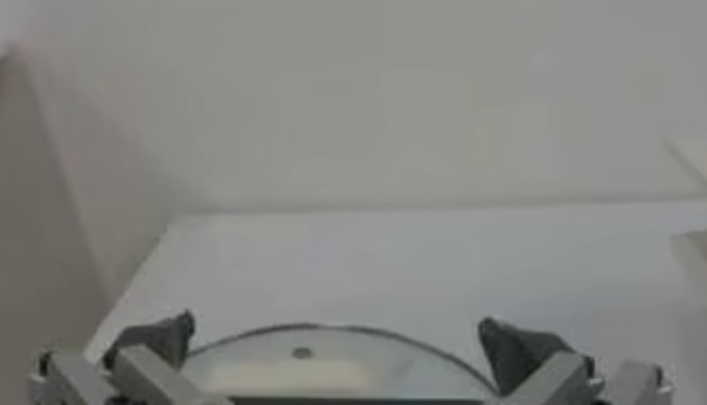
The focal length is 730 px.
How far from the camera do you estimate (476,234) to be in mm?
703

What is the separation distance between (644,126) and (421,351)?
1.159 ft

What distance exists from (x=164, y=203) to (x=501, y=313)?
408 millimetres

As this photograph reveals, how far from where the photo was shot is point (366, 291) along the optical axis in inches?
24.53

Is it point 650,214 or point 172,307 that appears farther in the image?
point 650,214

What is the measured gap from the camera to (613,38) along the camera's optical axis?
0.701 meters

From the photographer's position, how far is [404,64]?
72.6 cm

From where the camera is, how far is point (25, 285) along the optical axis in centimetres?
87.5

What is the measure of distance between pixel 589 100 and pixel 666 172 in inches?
4.28

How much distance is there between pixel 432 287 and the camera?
624mm

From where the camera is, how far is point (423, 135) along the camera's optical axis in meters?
0.750

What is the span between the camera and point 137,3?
0.726 m

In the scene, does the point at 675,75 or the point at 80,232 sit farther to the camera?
the point at 80,232

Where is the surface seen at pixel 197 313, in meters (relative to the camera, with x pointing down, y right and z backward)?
(0.093, -0.132, -0.611)

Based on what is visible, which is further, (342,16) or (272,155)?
(272,155)

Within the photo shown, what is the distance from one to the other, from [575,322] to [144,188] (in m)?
0.482

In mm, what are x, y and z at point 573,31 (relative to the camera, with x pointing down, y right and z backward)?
(-165, 212, -702)
